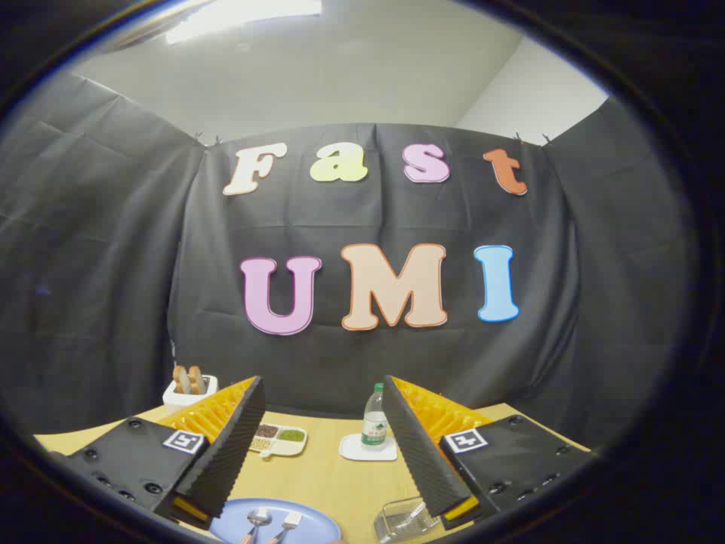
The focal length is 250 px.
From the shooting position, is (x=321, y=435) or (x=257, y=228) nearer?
(x=321, y=435)

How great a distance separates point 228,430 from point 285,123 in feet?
7.053

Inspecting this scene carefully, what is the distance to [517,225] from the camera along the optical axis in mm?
821

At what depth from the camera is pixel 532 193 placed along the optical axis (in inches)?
33.56

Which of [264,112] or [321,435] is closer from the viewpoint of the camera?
[321,435]

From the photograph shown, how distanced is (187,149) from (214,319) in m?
0.982

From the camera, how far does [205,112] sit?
1371mm

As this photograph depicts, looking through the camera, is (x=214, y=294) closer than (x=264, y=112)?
Yes

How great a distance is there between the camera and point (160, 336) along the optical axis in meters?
0.696

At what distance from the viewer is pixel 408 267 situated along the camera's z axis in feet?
2.631

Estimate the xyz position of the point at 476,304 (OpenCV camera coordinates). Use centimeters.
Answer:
(38.4, 12.0, 76.4)

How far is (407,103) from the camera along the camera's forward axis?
1.697 meters

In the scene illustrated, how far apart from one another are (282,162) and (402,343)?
94.1 cm

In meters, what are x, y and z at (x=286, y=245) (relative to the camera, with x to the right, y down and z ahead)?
(-0.262, -0.106, 0.830)

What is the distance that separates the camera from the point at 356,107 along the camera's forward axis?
1.668 m

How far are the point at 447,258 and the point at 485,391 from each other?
55.1 cm

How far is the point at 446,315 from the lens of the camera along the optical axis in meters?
0.760
